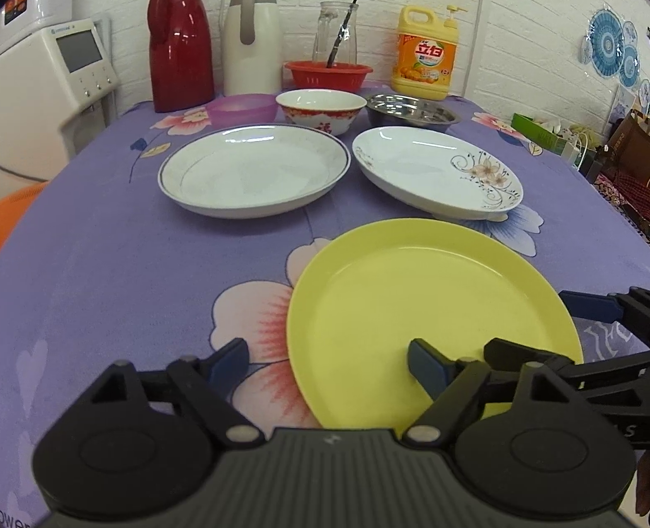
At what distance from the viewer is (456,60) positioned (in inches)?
26.15

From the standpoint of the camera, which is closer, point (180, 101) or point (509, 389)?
point (509, 389)

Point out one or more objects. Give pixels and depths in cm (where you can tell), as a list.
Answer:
- floral plate [433, 172]: 31.8 cm
- white blue-rimmed plate [255, 172]: 28.6 cm
- steel bowl [412, 110]: 41.1 cm
- purple bowl [242, 108]
- yellow plate [429, 292]: 19.0 cm
- red-and-white bowl [321, 110]

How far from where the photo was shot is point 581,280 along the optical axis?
20.9 cm

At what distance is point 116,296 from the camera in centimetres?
17.6

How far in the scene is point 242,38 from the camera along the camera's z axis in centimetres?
43.1

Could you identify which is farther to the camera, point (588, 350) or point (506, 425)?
point (588, 350)

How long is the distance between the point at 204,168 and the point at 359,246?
0.184 metres

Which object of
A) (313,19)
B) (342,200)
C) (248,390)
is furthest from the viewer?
(313,19)

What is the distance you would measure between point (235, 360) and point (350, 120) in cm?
31.0

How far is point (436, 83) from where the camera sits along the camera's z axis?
1.989ft

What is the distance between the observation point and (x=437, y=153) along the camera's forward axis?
33.7 cm

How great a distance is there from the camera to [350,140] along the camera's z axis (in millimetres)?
372

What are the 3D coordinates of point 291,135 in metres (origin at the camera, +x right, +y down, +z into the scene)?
(-0.038, -0.141, 0.317)

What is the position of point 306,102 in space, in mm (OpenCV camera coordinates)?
(-26, -222, 383)

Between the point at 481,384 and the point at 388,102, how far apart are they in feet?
1.446

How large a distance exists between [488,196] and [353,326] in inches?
8.56

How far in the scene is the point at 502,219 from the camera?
0.874 ft
